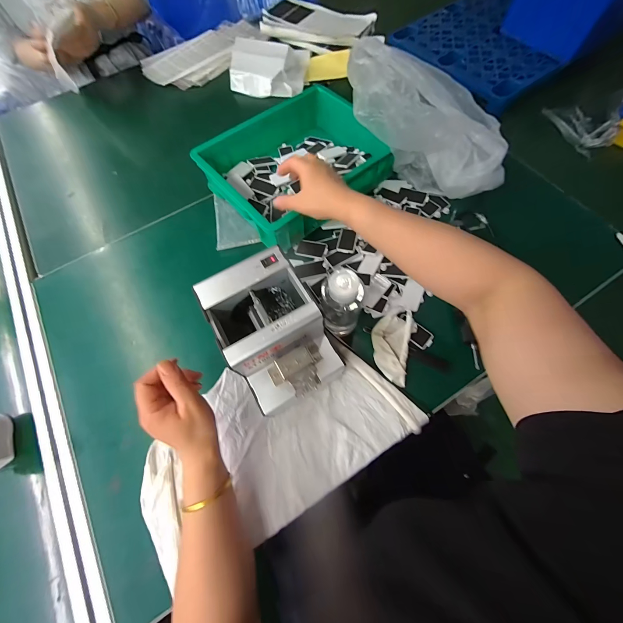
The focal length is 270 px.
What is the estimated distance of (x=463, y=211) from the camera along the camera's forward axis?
519 mm

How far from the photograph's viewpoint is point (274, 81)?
2.199 feet

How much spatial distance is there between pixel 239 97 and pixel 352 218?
640 millimetres

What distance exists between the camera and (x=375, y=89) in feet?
1.34

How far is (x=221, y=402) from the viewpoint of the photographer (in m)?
0.42

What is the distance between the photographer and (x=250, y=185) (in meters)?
0.55

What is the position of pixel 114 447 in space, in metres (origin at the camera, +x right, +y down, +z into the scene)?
(-0.306, 0.211, 0.411)

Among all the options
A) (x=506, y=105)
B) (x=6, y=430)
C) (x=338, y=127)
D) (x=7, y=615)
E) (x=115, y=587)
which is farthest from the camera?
(x=506, y=105)

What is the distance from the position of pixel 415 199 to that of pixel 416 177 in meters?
0.06

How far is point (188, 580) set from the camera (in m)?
0.29

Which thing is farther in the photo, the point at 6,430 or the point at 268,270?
the point at 6,430

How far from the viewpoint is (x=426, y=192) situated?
542 mm

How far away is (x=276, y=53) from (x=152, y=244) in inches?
22.66

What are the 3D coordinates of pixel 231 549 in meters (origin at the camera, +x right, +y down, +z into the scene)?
(-0.093, 0.277, 0.309)

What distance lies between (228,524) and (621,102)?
7.769 ft

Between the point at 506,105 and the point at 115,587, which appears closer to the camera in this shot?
the point at 115,587

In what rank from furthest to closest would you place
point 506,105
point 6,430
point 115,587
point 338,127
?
point 506,105 > point 338,127 > point 6,430 > point 115,587

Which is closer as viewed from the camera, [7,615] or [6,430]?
[6,430]

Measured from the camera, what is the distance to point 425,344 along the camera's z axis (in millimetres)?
437

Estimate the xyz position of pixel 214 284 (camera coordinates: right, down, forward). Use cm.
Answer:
(-12.5, -3.4, 34.3)

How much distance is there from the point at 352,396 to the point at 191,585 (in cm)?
28.3

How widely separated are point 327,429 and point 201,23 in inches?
68.18

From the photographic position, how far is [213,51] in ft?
2.44
